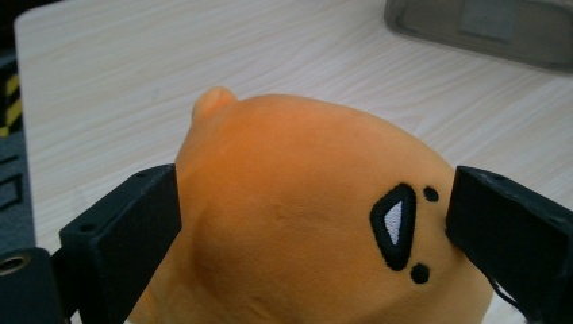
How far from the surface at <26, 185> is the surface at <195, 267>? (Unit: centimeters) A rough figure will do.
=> Roughly 120 cm
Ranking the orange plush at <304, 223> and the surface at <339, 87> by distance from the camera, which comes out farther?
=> The surface at <339, 87>
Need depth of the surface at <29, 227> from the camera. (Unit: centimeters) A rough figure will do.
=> Roughly 88 cm
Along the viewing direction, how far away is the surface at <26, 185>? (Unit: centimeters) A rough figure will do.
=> Roughly 96 cm
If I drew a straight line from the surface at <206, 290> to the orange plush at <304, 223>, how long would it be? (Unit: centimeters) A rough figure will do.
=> Roughly 4 cm
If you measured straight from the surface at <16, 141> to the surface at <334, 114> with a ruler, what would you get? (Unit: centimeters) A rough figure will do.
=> Roughly 138 cm
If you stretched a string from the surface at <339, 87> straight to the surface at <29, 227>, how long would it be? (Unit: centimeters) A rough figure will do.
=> Roughly 107 cm
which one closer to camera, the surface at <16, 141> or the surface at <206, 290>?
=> The surface at <206, 290>
